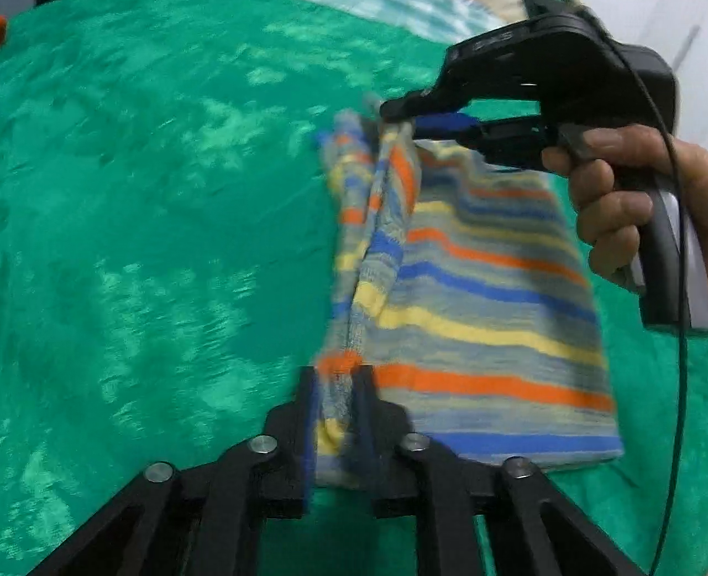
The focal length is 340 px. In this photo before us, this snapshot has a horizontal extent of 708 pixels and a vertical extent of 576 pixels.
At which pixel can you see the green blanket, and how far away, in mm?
(114,227), 144 mm

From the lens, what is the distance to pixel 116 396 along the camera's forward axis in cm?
10.5

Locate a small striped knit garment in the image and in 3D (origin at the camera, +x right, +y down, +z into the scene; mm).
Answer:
(491, 304), at (73, 8, 172)

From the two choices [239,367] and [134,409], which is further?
[239,367]

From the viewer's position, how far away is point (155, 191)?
16.6 centimetres

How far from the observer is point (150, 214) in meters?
0.16

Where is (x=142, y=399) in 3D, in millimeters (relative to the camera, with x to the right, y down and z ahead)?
(-82, 44, 110)

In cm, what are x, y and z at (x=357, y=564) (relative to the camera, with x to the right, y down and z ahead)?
(0.3, 10.6, 10.0)

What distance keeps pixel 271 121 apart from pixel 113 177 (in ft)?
0.42

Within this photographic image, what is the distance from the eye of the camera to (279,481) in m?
0.07

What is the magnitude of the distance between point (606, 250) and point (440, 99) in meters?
0.13

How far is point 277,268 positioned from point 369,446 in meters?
0.11

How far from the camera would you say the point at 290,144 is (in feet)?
0.75

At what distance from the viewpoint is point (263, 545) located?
0.10 metres

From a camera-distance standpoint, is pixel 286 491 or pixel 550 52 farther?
pixel 550 52

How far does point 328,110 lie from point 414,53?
42.7cm

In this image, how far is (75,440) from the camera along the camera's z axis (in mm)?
88

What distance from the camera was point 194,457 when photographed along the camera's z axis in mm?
105

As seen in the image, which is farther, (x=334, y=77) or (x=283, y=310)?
(x=334, y=77)
